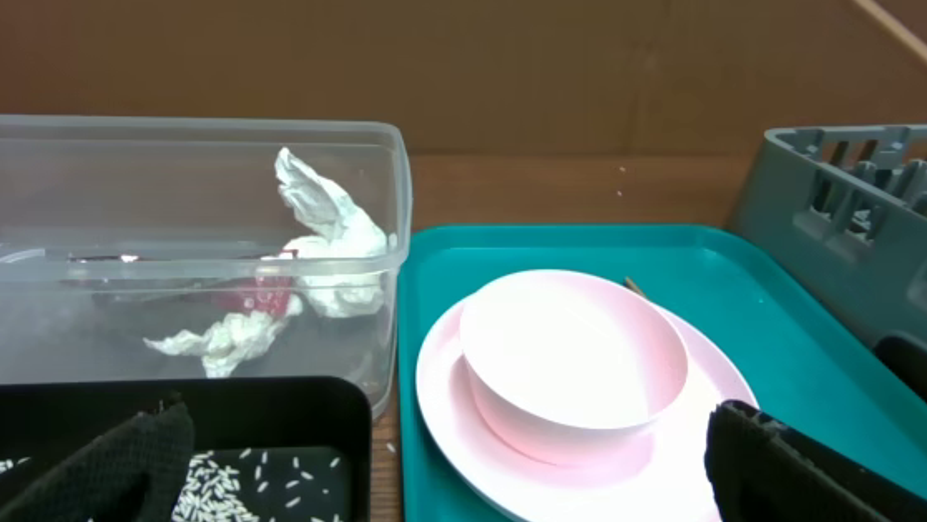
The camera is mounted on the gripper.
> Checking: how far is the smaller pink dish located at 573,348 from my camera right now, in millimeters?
Roughly 321 mm from the viewpoint.
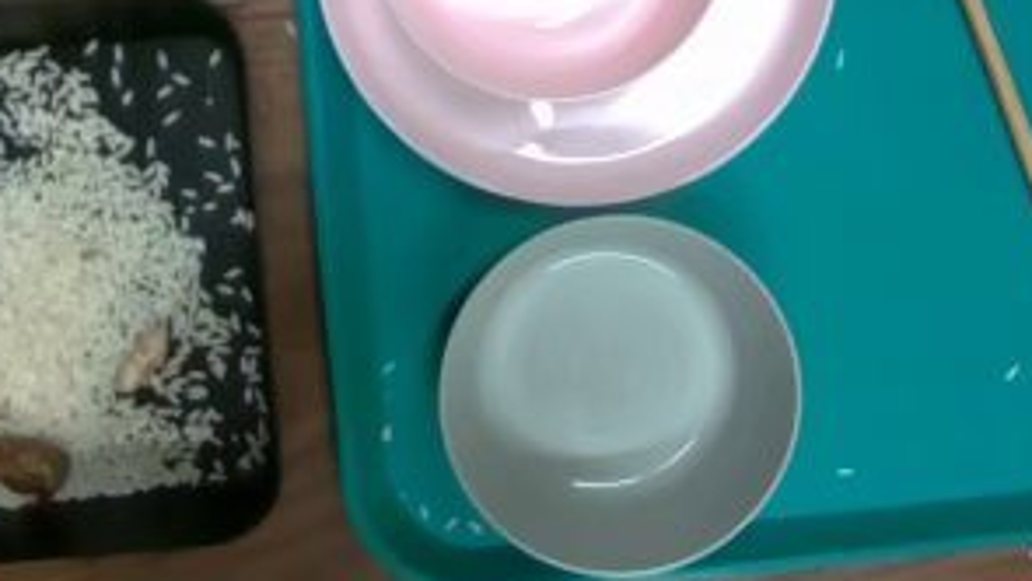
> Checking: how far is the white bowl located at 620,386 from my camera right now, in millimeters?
Roughly 421 mm from the viewpoint.
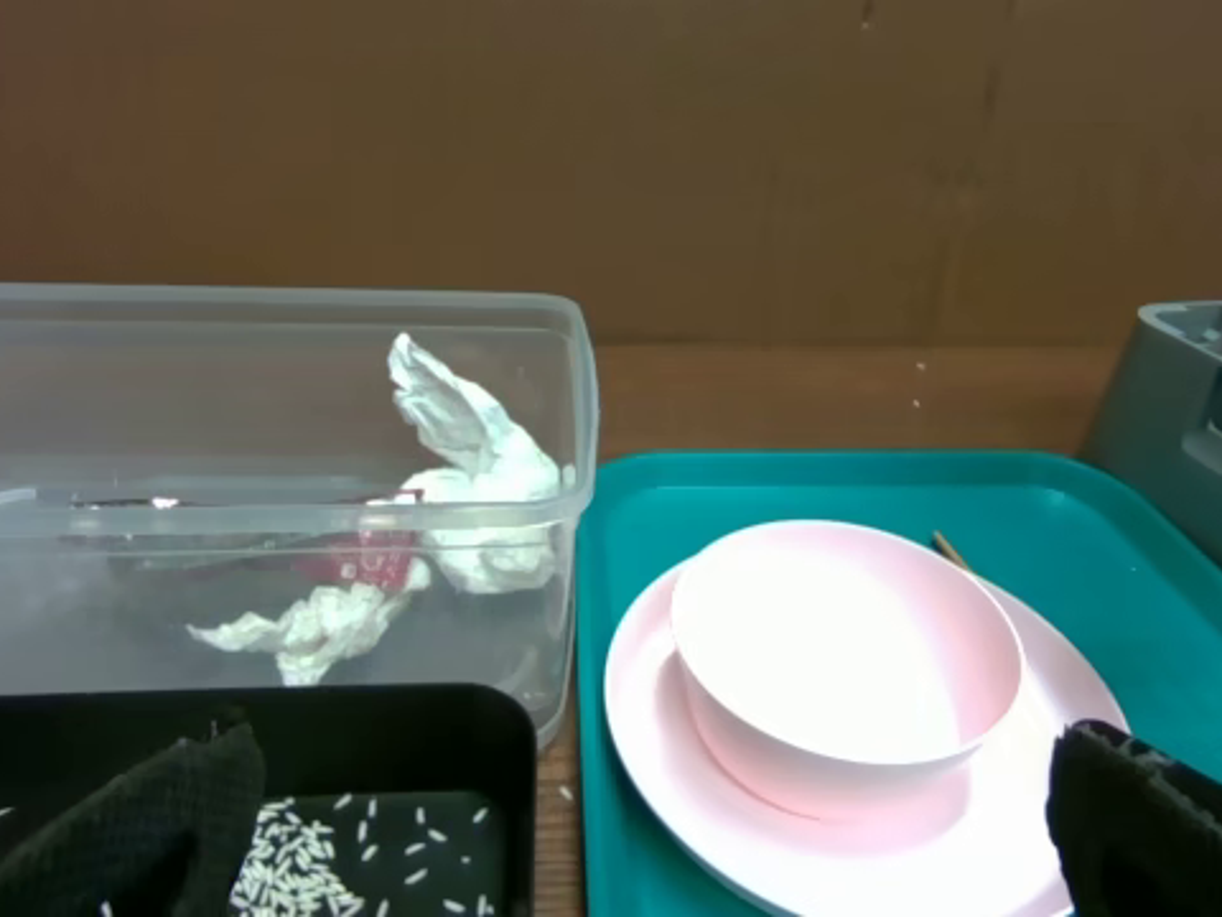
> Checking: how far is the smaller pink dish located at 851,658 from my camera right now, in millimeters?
Roughly 326 mm from the viewpoint.
